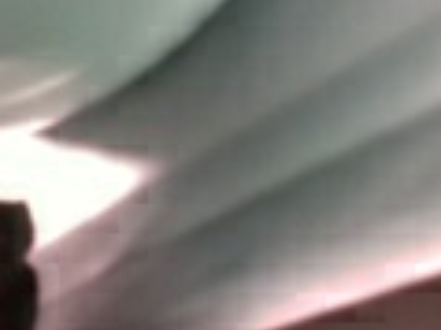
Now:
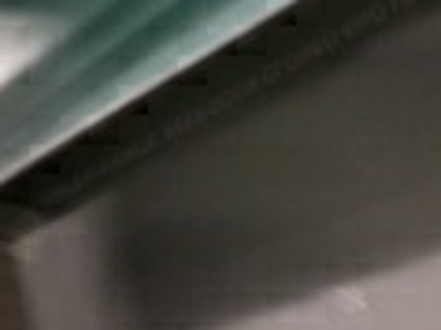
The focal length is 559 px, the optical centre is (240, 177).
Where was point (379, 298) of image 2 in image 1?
out of view
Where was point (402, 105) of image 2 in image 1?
out of view
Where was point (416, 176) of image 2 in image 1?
out of view
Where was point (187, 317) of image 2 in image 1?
out of view
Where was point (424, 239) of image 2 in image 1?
out of view
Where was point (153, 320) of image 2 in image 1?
out of view
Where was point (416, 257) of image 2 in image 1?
out of view
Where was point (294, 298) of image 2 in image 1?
out of view
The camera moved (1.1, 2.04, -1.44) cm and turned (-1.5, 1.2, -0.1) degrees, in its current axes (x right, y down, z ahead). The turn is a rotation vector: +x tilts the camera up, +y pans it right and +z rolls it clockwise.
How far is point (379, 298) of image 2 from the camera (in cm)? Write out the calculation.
Same point in image 1: out of view, so can't triangulate
Depth by eye ≈ 12.4 cm
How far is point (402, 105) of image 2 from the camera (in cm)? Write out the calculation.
Same point in image 1: out of view, so can't triangulate
Depth by eye ≈ 12.9 cm
